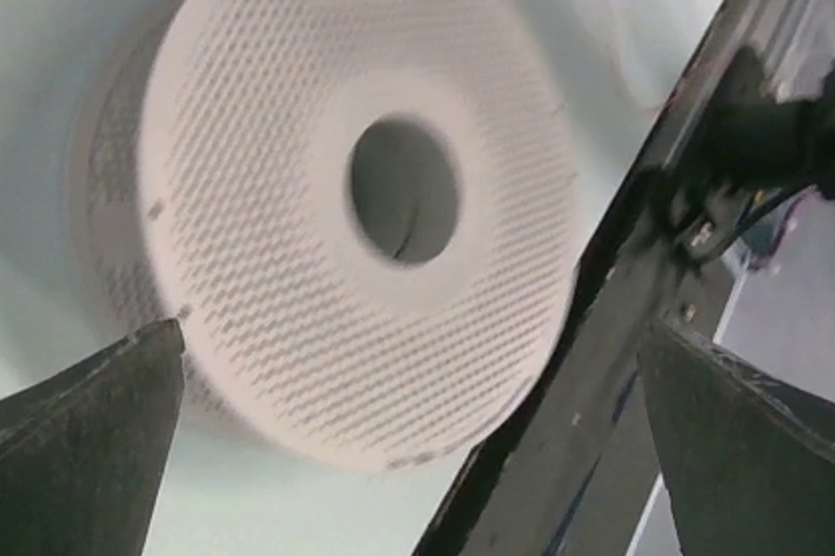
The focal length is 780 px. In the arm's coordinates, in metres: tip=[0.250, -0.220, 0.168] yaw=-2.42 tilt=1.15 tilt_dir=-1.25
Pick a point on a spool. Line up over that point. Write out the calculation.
Spool: at (275, 157)
Spot straight below the gripper: (105, 334)
Offset right in the image ≈ 0.026 m
Offset up in the image ≈ 0.056 m
Image right, in the arm's axes = (cos(yaw), sin(yaw)) = (cos(-2.42), sin(-2.42)) = (-0.751, -0.661)
Image up, in the arm's axes = (-sin(yaw), cos(yaw)) = (0.661, -0.751)
Move = offset right × image right + offset up × image up = 0.026 × (-0.751, -0.661) + 0.056 × (0.661, -0.751) = (0.017, -0.059) m
New position = tip + move = (0.250, -0.220) + (0.017, -0.059) = (0.267, -0.279) m
Length of the move = √(0.017² + (-0.059)²) = 0.061 m
Lined up already (within 0.02 m)? 0.061 ≥ 0.02, so no
